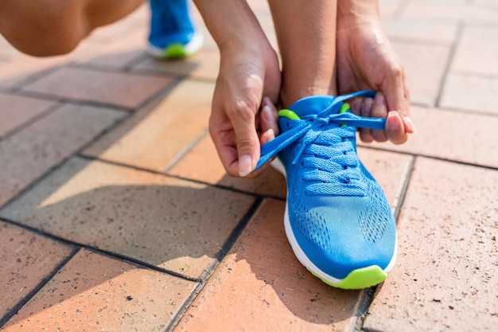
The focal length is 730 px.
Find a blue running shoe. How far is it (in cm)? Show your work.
Location: (332, 194)
Opposite edges: (307, 97), (358, 288)
Span in pixels = sqrt((358 - 307)^2 + (288 - 97)^2) = 198 px
Real span ≈ 17.0 cm
Distance from the camera = focal length * real span / span in pixels = 730 * 17.0 / 198 = 62.7 cm
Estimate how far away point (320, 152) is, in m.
0.653
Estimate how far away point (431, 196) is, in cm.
69.8
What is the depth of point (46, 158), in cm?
82.0
